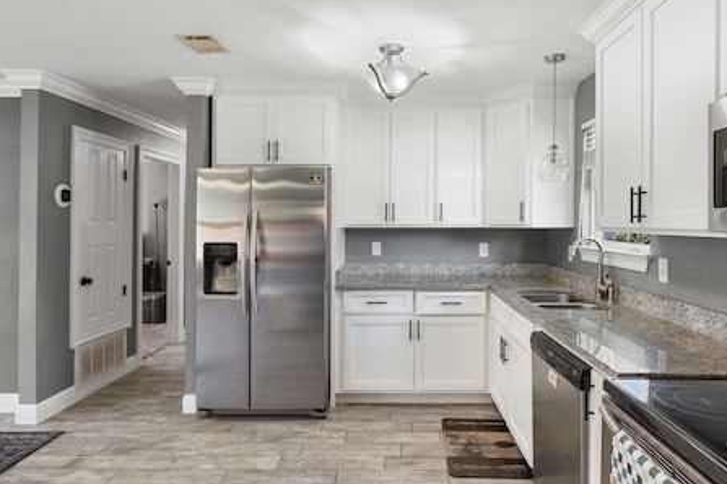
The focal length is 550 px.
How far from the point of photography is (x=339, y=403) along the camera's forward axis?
13.7ft

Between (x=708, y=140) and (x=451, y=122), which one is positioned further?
(x=451, y=122)

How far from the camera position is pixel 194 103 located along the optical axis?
4048 mm

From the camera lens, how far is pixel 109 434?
3625 mm

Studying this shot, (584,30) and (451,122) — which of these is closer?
(584,30)

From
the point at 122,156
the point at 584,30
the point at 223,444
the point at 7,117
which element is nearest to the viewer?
the point at 584,30

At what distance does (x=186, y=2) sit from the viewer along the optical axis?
2651 millimetres

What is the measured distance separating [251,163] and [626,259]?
258cm

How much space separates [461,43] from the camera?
3.13 metres

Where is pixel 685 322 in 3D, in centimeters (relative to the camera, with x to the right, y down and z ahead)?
(144, 36, 241)

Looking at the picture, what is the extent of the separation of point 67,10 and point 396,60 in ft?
5.49

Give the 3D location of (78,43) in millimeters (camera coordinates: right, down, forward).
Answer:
(-1622, -1137, 3263)

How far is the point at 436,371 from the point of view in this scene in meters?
4.07

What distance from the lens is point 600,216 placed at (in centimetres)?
259

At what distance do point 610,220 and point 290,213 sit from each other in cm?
211

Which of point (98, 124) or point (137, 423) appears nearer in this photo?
point (137, 423)

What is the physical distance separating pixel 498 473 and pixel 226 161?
274 cm

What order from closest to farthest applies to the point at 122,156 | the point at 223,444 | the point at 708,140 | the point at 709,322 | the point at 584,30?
the point at 708,140, the point at 709,322, the point at 584,30, the point at 223,444, the point at 122,156

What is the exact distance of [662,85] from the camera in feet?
6.64

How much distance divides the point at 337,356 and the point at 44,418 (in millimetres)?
2059

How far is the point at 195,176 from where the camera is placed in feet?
13.1

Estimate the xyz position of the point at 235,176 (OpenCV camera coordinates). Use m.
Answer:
(-0.87, -0.45, 3.84)

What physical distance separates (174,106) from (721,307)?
4295 millimetres
